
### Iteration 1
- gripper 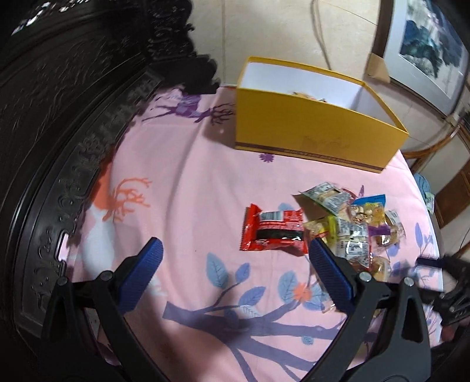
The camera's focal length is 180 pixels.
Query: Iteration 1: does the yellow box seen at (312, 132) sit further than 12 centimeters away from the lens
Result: Yes
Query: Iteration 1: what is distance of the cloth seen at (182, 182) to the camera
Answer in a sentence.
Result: Relative to the camera, the cloth seen at (182, 182) sits at a depth of 27.8 centimeters.

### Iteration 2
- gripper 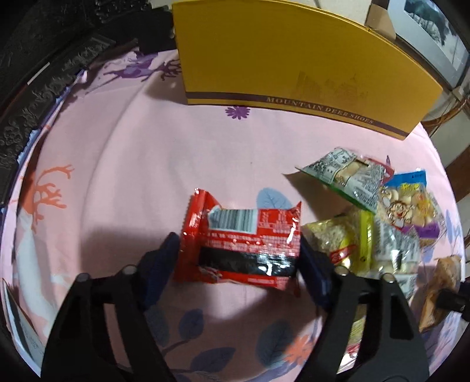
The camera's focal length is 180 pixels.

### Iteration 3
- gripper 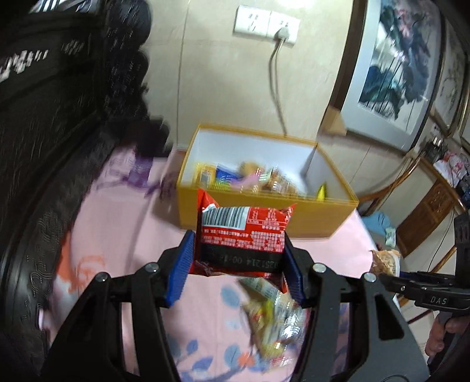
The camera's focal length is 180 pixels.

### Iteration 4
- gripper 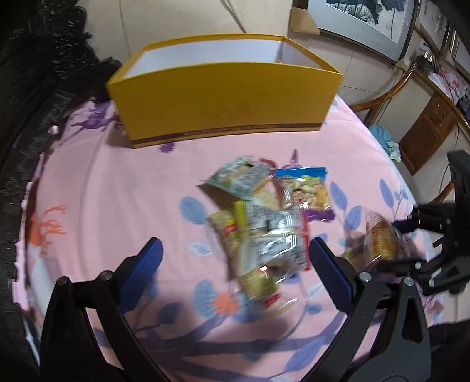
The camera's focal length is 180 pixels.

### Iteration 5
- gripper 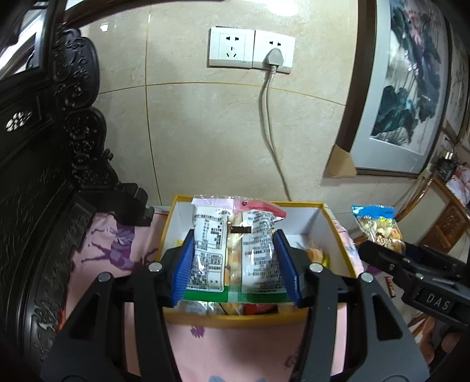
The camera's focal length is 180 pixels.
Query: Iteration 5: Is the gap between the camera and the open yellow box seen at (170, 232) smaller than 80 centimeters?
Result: Yes
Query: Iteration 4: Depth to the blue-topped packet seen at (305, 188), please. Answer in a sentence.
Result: The blue-topped packet seen at (305, 188) is at a depth of 20.6 centimeters.
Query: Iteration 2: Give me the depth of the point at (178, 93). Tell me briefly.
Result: The scene depth at the point at (178, 93) is 20.3 centimeters.
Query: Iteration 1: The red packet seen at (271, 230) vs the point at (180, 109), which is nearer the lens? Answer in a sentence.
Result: Measured from the camera, the closer of the red packet seen at (271, 230) and the point at (180, 109) is the red packet seen at (271, 230).
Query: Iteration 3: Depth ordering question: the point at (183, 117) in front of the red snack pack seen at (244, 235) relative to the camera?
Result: No
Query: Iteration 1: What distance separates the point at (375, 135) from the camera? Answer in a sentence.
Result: The distance between the lens and the point at (375, 135) is 23.2 centimeters.
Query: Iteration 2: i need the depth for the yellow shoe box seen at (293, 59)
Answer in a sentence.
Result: The distance from the camera to the yellow shoe box seen at (293, 59) is 12.8 centimeters.
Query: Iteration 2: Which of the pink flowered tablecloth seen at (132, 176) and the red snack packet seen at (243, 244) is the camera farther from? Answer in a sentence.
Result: Out of the pink flowered tablecloth seen at (132, 176) and the red snack packet seen at (243, 244), the one further from the camera is the pink flowered tablecloth.
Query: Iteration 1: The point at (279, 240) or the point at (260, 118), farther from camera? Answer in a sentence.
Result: Of the point at (279, 240) and the point at (260, 118), the one sitting further away is the point at (260, 118).
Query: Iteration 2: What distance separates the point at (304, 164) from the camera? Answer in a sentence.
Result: The point at (304, 164) appears at a camera distance of 15.4 centimeters.
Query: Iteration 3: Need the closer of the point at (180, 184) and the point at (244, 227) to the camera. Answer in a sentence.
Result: Comparing the point at (180, 184) and the point at (244, 227), the smaller distance from the camera belongs to the point at (244, 227).
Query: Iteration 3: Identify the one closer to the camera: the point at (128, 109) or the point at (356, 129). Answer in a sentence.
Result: Measured from the camera, the closer of the point at (128, 109) and the point at (356, 129) is the point at (128, 109).
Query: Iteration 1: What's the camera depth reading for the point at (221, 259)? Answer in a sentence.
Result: From the lens, the point at (221, 259) is about 21.5 centimeters away.
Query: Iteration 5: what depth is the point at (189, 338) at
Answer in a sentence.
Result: The camera sees the point at (189, 338) at a depth of 23.0 centimeters.
